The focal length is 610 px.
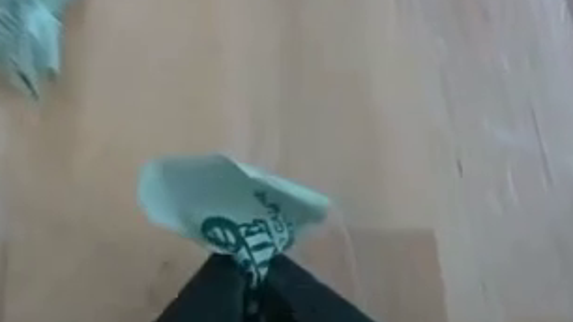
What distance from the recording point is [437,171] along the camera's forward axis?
0.13 metres

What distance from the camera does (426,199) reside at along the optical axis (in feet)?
0.43

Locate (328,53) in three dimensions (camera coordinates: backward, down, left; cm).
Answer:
(-14.2, -2.4, -0.9)

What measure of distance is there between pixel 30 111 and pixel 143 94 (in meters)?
0.02

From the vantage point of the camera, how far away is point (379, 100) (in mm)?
139

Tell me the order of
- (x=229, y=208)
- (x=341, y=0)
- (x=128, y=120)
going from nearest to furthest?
(x=229, y=208), (x=128, y=120), (x=341, y=0)

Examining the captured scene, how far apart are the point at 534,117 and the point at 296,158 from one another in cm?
5.5

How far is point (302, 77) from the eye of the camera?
13.8 centimetres

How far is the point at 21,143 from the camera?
0.12 metres

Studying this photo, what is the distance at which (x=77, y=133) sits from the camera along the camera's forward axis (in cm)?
12.4

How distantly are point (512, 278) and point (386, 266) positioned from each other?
0.03 meters

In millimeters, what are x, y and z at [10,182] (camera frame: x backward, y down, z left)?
(-117, 4, 56)

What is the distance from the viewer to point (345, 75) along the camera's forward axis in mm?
140

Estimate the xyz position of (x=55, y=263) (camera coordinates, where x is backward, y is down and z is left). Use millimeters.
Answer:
(-112, 20, 44)

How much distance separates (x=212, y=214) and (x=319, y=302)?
0.03m

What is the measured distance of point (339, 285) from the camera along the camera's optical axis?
120mm

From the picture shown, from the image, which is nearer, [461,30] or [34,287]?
[34,287]

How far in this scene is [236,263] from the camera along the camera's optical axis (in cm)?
10.0

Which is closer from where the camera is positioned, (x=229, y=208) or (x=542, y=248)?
(x=229, y=208)

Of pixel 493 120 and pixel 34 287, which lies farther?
pixel 493 120

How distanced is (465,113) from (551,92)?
22 millimetres

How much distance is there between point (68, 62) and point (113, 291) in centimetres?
5.2

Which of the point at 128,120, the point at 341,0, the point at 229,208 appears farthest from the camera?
the point at 341,0
